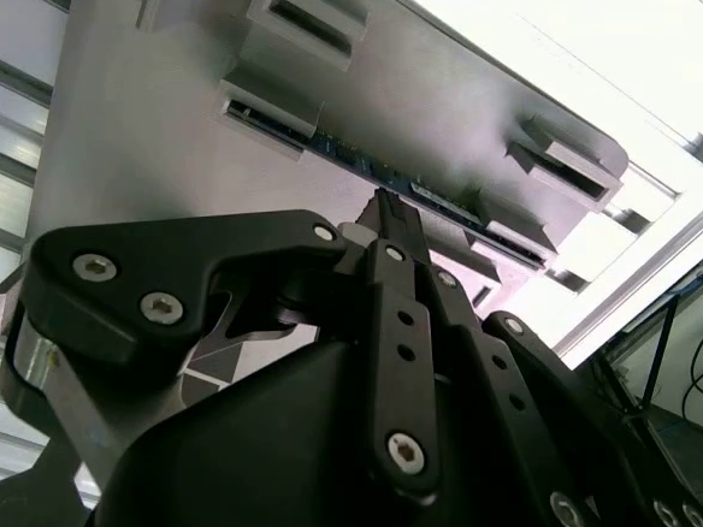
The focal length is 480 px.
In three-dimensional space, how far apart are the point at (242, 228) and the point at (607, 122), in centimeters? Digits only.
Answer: 16.1
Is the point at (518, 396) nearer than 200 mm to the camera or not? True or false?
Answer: true
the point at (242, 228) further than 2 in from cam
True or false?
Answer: true
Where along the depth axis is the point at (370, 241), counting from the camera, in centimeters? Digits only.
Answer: 14.0
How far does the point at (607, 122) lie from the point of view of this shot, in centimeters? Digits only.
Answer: 19.0
